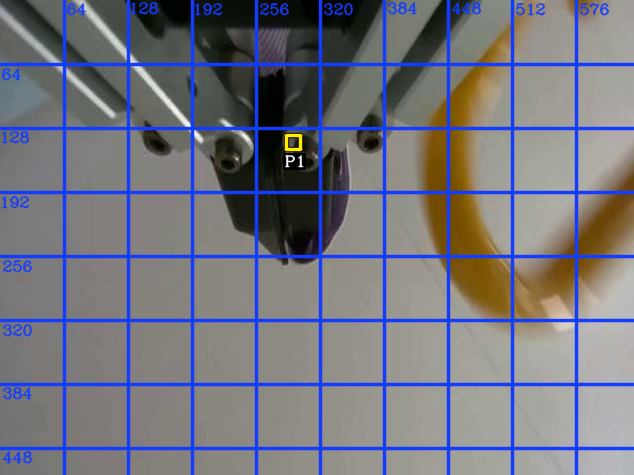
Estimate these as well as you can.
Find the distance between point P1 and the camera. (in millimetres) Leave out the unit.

94

